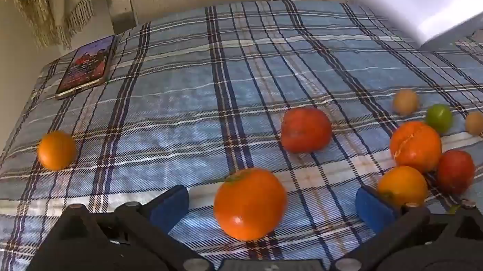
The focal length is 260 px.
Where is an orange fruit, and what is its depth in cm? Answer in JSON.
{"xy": [251, 199], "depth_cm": 12.0}
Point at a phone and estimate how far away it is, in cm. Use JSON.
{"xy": [88, 67], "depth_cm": 27.9}
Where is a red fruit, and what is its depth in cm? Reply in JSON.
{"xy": [455, 167], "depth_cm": 13.5}
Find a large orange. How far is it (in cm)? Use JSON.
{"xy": [415, 145], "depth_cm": 15.1}
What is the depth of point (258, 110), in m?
0.216
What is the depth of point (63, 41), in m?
0.317
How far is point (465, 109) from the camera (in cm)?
22.1
